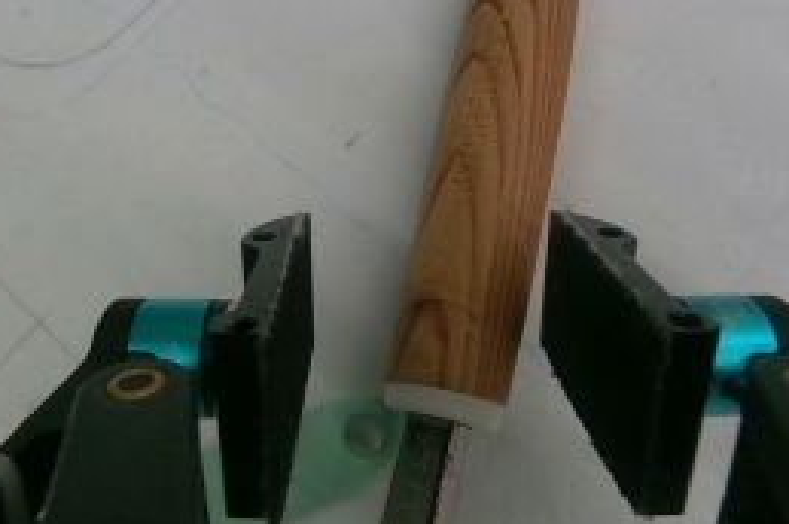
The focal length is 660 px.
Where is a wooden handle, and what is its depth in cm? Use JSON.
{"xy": [473, 260], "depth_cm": 10.6}
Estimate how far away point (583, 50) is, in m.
0.137
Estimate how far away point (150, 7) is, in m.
0.152
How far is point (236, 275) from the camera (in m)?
0.135
